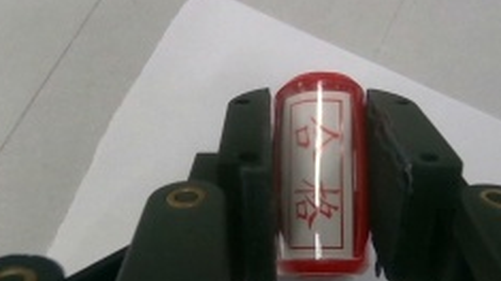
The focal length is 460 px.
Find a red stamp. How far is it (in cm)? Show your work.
Position in the image: (320, 179)
Edge pixels: (319, 73), (323, 275)
Apparent size = √((323 - 319)² + (275 - 73)²) = 202 px
Actual size ≈ 4.7 cm
Depth = focal length · actual size / apparent size = 460 · 4.7 / 202 = 10.7 cm
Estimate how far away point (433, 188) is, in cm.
8.3
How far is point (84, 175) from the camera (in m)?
0.139
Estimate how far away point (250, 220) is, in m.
0.086
